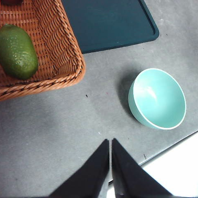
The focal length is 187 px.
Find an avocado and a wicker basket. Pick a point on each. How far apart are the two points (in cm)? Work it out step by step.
Avocado: at (15, 51), depth ≈ 25.6 cm
Wicker basket: at (64, 49), depth ≈ 31.0 cm
Offset in the image plane ≈ 5.6 cm
Depth offset = 31.0 - 25.6 = 5.4 cm
Distance = √(offset in the image plane² + depth offset²) = √(5.6² + 5.4²) = 7.8 cm
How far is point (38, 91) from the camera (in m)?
0.254
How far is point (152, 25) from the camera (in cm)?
48.2
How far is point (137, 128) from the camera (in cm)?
37.3
